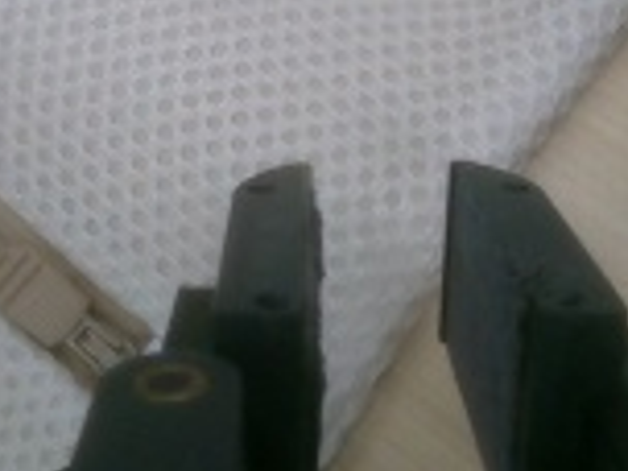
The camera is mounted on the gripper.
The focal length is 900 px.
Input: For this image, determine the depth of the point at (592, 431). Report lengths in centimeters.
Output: 7.6 centimeters
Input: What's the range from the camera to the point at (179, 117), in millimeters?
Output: 150 millimeters
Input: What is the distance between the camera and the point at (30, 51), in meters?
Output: 0.156 meters
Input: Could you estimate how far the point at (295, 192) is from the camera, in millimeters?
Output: 96 millimeters
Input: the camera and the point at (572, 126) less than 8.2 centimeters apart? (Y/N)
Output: N
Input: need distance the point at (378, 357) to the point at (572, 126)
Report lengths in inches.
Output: 1.9 inches
